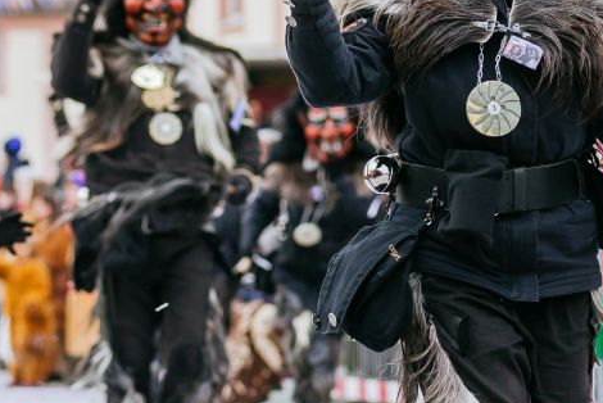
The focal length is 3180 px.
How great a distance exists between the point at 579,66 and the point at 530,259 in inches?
21.3

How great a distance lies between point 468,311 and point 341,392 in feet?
44.9

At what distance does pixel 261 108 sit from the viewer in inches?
1493

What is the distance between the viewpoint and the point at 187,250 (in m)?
14.3

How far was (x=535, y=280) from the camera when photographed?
8.27m

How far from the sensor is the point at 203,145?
1454 cm

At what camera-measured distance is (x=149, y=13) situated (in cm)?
1426

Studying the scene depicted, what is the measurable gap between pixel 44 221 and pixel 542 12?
732 inches

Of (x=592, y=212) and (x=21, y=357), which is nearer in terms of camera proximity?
(x=592, y=212)

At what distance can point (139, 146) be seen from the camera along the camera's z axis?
14446 millimetres

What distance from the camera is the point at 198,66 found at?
14.6 m

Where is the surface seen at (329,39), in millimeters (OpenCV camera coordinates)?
(68, -399, 7820)

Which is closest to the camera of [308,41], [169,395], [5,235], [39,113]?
[308,41]

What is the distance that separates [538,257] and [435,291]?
0.95ft

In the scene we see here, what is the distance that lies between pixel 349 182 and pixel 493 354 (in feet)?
31.5

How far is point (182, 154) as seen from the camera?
14.5 metres

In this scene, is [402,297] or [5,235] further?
[5,235]

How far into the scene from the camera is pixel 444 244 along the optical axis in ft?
27.4

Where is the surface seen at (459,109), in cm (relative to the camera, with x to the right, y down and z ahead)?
(42, -24, 833)

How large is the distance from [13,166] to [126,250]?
3599 mm

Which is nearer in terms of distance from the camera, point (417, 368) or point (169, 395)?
point (417, 368)

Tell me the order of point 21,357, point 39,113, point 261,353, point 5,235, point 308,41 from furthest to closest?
point 39,113 > point 21,357 > point 261,353 > point 5,235 > point 308,41

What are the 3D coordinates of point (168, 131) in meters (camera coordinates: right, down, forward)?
(-0.60, -0.32, 14.45)
